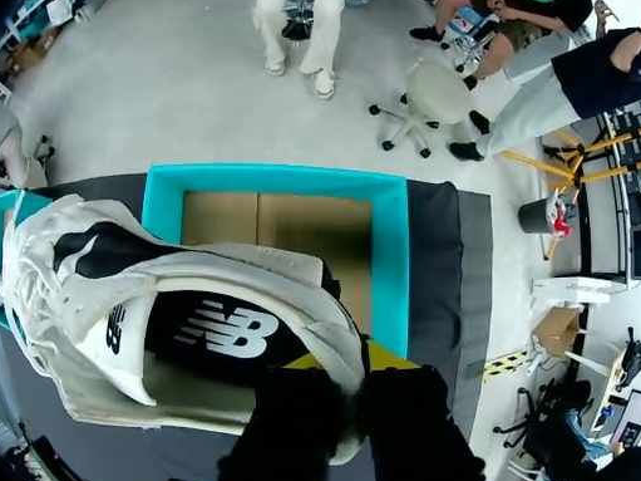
1. So is pixel [547, 189] further from the camera than 4 m, would you say? (Y/N)
N
2. Could you work out the distance between pixel [433, 102] and pixel [547, 189]? Reply in plain English.
Estimated: 1.53 m.
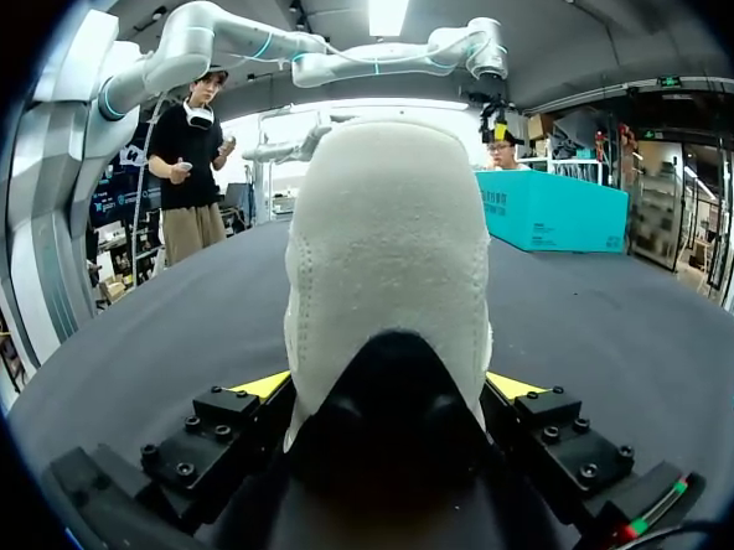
3. So is pixel [263, 224] further from the camera than 1 m, would you say? (Y/N)
N
4. Could you work out the distance between pixel [513, 270] and pixel [263, 224]? Reply in plain English.
Estimated: 0.78 m.
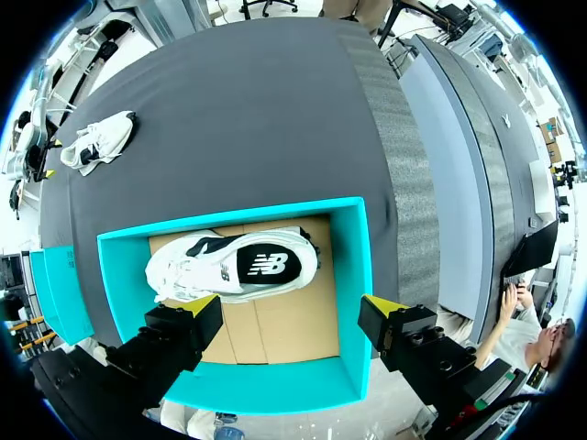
5. So is pixel [159, 225] further from the camera than 0.4 m, would you say? (Y/N)
N
6. Could you work out the distance between pixel [297, 292] and pixel [314, 80]? Reply in plain English.
Estimated: 0.44 m.
